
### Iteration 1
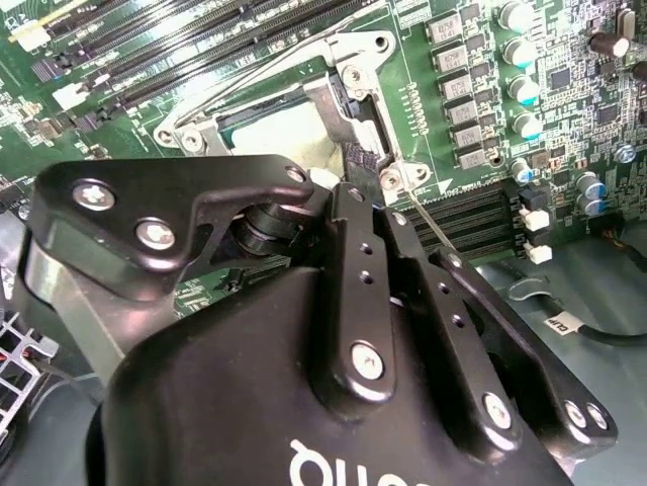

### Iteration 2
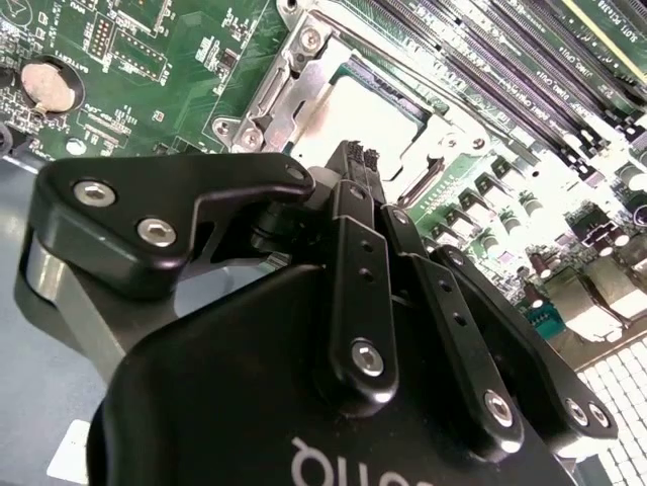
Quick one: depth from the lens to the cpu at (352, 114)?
Approximately 160 millimeters.
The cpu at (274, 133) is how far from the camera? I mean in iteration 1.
Approximately 159 millimeters.
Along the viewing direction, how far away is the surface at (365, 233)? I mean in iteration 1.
Approximately 105 millimeters.
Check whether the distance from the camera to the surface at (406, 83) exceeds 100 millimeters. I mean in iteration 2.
Yes.
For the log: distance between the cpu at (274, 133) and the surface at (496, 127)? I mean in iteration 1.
Approximately 90 millimeters.
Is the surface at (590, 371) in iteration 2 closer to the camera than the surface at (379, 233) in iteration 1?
No.
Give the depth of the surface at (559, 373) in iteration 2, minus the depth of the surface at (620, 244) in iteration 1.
-80 millimeters.
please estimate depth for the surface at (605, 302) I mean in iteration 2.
Approximately 198 millimeters.
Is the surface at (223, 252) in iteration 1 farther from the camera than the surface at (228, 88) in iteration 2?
No.
